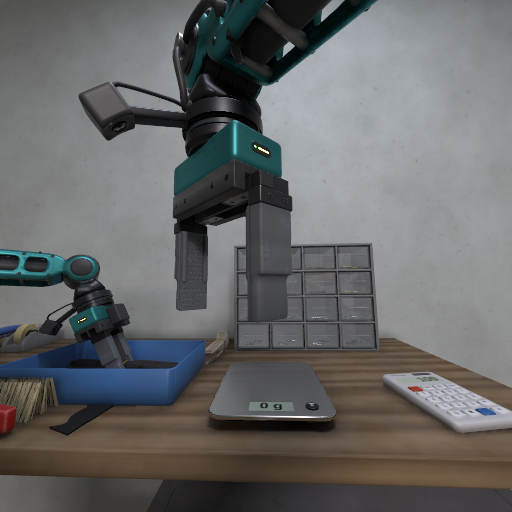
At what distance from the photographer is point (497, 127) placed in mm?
886

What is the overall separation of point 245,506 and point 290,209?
1.211ft

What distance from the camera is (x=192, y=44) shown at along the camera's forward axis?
0.625 ft

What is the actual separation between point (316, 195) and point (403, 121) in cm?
43.4

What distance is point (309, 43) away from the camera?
0.16 metres

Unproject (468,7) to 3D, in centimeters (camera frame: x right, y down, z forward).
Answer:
(83.3, -97.5, 95.0)

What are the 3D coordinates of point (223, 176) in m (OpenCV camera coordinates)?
(-0.022, -0.054, 0.165)

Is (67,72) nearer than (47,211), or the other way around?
(47,211)

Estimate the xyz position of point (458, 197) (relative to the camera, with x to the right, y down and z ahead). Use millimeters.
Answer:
(722, -209, 863)

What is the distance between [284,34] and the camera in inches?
5.97

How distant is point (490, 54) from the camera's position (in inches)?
36.29

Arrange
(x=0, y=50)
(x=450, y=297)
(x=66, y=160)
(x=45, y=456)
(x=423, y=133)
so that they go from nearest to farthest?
1. (x=45, y=456)
2. (x=450, y=297)
3. (x=423, y=133)
4. (x=66, y=160)
5. (x=0, y=50)

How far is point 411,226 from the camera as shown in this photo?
859 millimetres

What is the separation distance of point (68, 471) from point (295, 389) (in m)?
0.30

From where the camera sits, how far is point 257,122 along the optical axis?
19.7cm

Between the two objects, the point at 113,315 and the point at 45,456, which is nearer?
the point at 45,456

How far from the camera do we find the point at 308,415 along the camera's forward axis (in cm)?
30.6

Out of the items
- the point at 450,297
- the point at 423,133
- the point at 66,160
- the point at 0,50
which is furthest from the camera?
the point at 0,50

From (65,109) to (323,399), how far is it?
53.01 inches

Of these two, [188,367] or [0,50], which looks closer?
[188,367]

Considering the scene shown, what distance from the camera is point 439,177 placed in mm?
875

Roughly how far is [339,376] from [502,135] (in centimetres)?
107.5

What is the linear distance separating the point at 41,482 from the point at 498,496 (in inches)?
48.92
